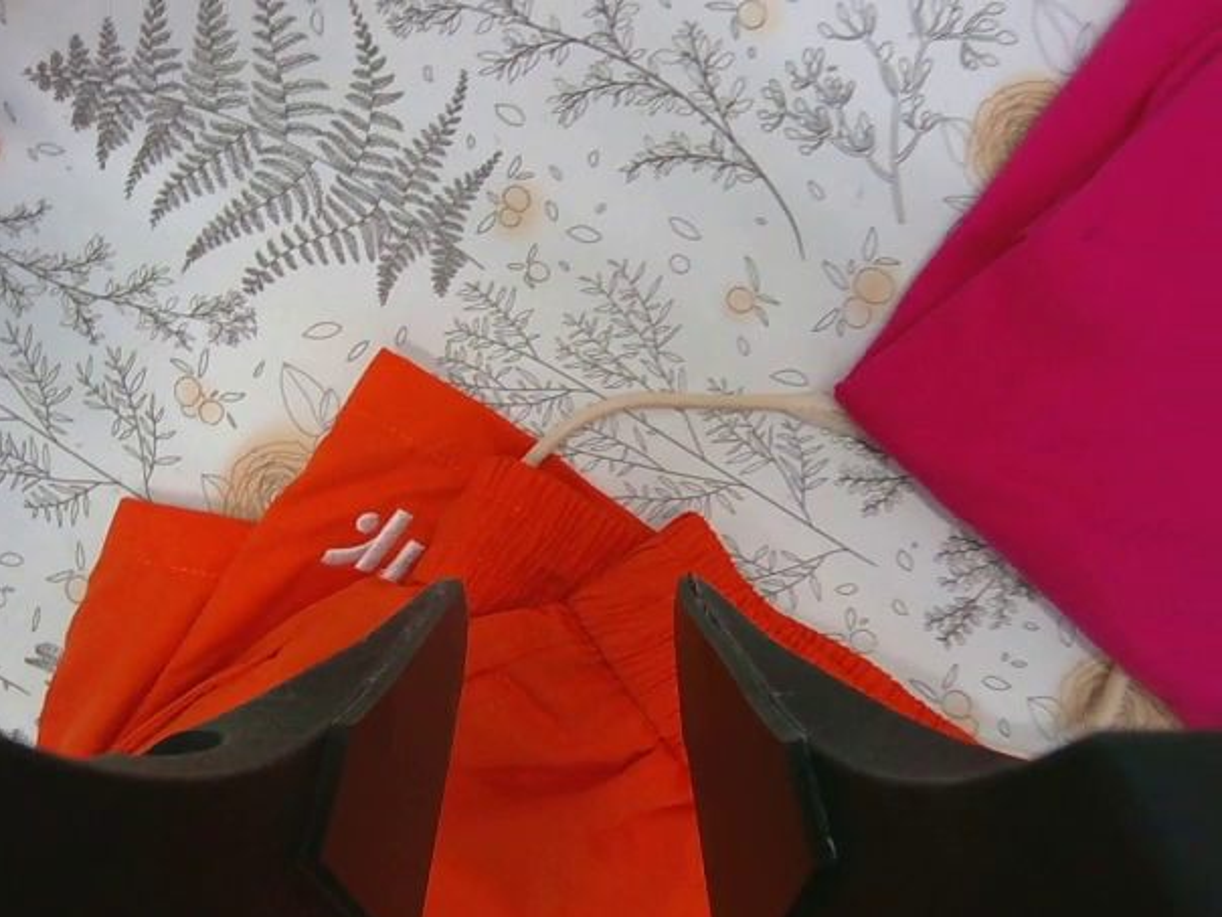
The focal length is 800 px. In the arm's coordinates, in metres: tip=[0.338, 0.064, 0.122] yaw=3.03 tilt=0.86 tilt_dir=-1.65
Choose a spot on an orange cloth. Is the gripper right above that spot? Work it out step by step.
Orange cloth: pixel (567, 851)
Where the gripper would land: (581, 555)
Gap right in the picture ≈ -0.004 m
Gap up in the picture ≈ -0.083 m
Picture right, in the arm's axes = (cos(yaw), sin(yaw)) = (cos(3.03), sin(3.03)) = (-0.994, 0.111)
Picture up, in the arm's axes = (-sin(yaw), cos(yaw)) = (-0.111, -0.994)
Move = gap right · picture right + gap up · picture up = -0.004 · (-0.994, 0.111) + (-0.083) · (-0.111, -0.994) = (0.013, 0.082) m
Target = tip + move = (0.338, 0.064) + (0.013, 0.082) = (0.351, 0.146) m
Distance to move = √(0.013² + 0.082²) = 0.083 m
Lined up (within 0.02 m)? 0.083 ≥ 0.02, so no
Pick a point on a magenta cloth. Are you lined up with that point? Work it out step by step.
Magenta cloth: pixel (1040, 379)
Where the gripper would land: (581, 555)
Gap right in the picture ≈ 0.132 m
Gap up in the picture ≈ 0.052 m
Picture right, in the arm's axes = (cos(yaw), sin(yaw)) = (cos(3.03), sin(3.03)) = (-0.994, 0.111)
Picture up, in the arm's axes = (-sin(yaw), cos(yaw)) = (-0.111, -0.994)
Move = gap right · picture right + gap up · picture up = 0.132 · (-0.994, 0.111) + 0.052 · (-0.111, -0.994) = (-0.137, -0.037) m
Target = tip + move = (0.338, 0.064) + (-0.137, -0.037) = (0.201, 0.027) m
Distance to move = √((-0.137)² + (-0.037)²) = 0.142 m
Lined up (within 0.02 m)? 0.142 ≥ 0.02, so no
